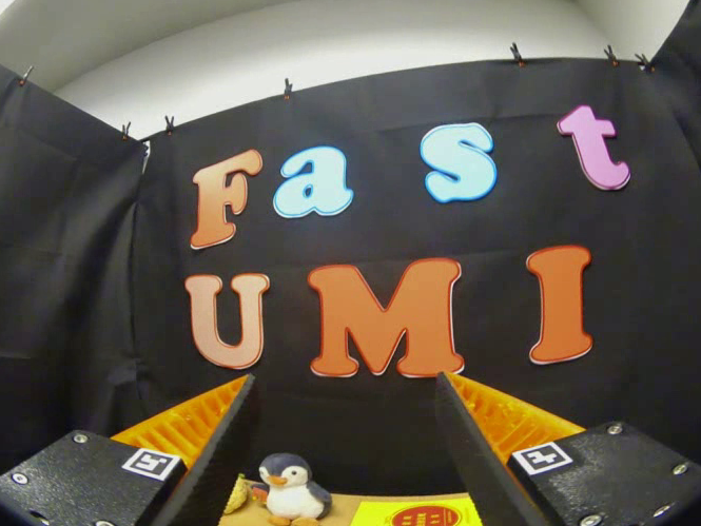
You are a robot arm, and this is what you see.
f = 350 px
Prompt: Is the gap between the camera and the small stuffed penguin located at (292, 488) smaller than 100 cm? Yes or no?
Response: Yes.

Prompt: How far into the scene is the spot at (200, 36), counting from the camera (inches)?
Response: ~68.7 in.

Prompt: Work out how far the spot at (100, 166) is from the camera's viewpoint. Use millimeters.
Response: ~1092 mm.

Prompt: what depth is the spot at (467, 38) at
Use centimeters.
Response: ~132.1 cm.

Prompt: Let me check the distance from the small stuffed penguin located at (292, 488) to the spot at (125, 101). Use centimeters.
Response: ~255.5 cm.

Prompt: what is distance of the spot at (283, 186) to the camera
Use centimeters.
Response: ~97.5 cm.

